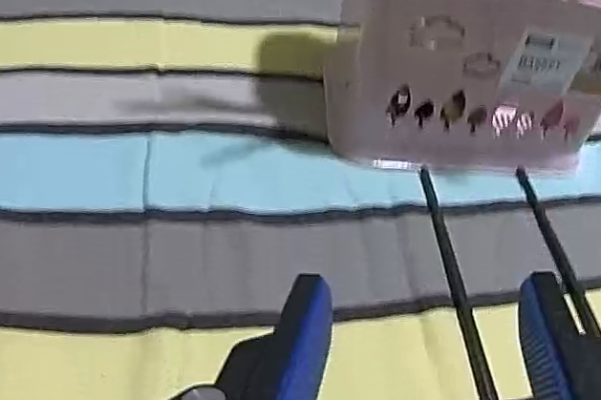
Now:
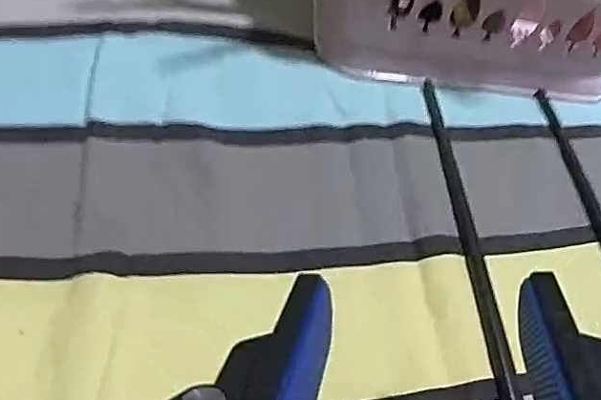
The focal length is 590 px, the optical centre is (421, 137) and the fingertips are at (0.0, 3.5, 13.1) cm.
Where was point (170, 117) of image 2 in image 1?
[214, 204]
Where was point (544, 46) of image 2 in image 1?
[523, 130]
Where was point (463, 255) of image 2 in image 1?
[454, 309]
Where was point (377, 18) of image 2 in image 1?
[380, 117]
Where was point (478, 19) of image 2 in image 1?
[464, 114]
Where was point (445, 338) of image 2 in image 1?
[440, 376]
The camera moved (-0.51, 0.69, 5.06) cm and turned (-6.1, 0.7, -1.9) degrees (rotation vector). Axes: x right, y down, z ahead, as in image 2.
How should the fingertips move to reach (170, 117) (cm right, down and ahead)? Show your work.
In image 1: (214, 204)
Lens distortion: too large to triangulate
Depth by eye ≈ 20.0 cm
Right of the camera ≈ -9.1 cm
Down from the camera ≈ -0.7 cm
Offset = (right, down, depth) − fingertips = (-9.1, -0.7, 20.0) − (0.0, 3.5, 13.1) = (-9.1, -4.2, 6.9) cm
Would the fingertips close on that exact spot? no
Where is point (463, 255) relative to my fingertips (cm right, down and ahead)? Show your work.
In image 1: (454, 309)
Lens distortion: too large to triangulate
Depth by eye ≈ 20.1 cm
Right of the camera = (x − centre x) × depth / focal length = (463 − 421) × 20.1 / 590 = 1.4 cm
Down from the camera = (y − centre y) × depth / focal length = (255 − 137) × 20.1 / 590 = 4.0 cm
Offset = (right, down, depth) − fingertips = (1.4, 4.0, 20.1) − (0.0, 3.5, 13.1) = (1.4, 0.5, 7.0) cm
Would the fingertips close on that exact spot? no
